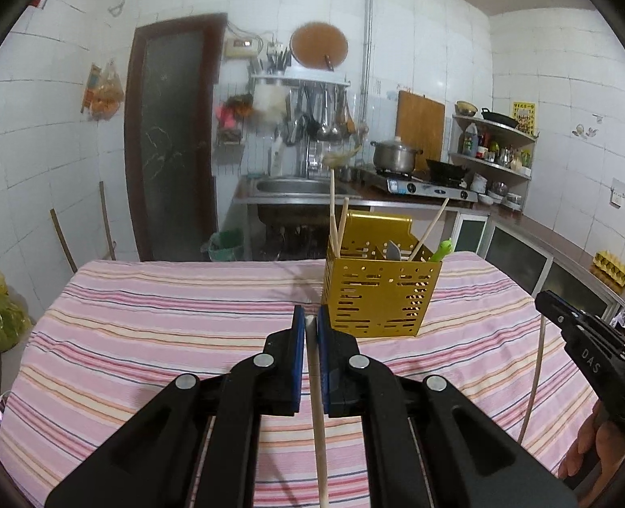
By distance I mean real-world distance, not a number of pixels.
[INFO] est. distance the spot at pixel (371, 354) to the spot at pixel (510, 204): 1.914 meters
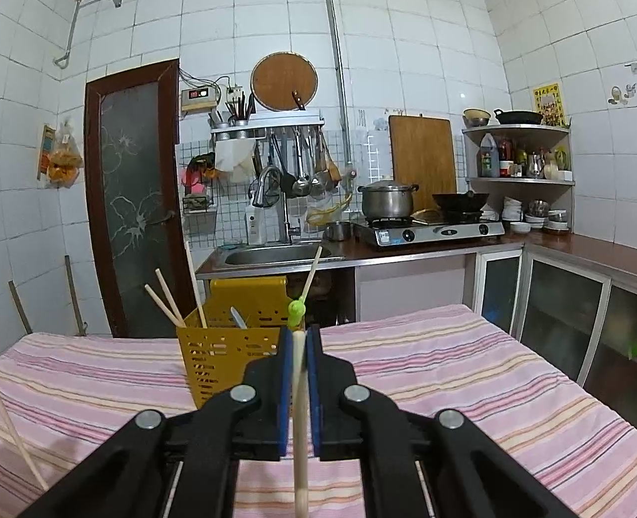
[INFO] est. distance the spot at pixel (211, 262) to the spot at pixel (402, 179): 1.145 meters
